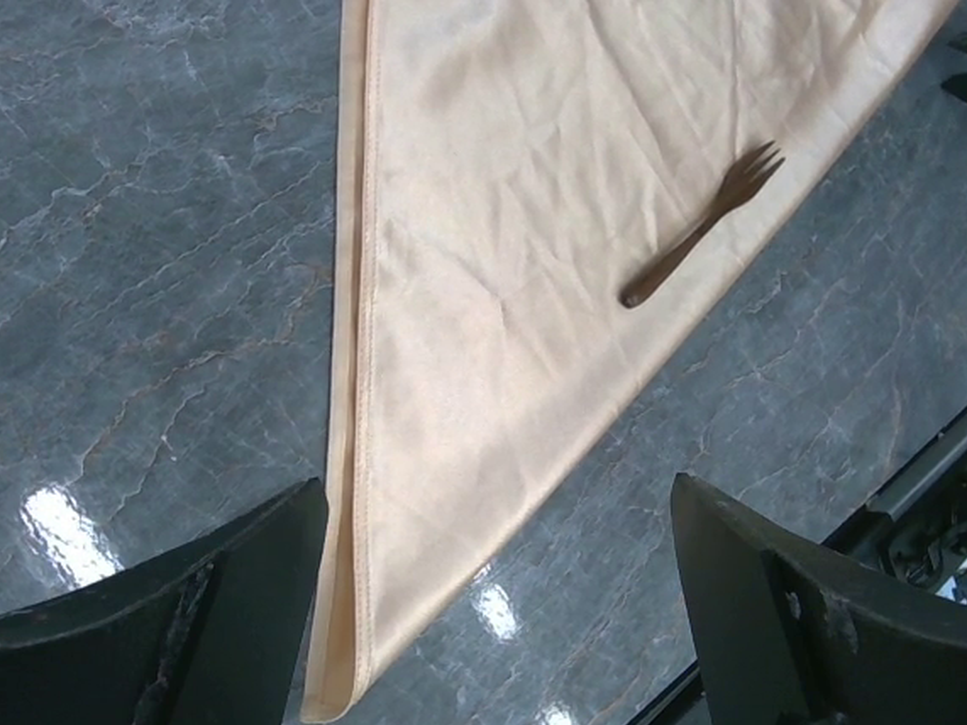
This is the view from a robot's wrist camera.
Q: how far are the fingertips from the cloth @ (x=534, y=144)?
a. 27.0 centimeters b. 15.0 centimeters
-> a
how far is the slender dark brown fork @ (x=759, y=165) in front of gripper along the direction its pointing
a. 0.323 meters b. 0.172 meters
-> a
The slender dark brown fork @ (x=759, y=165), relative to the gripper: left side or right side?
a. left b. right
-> b
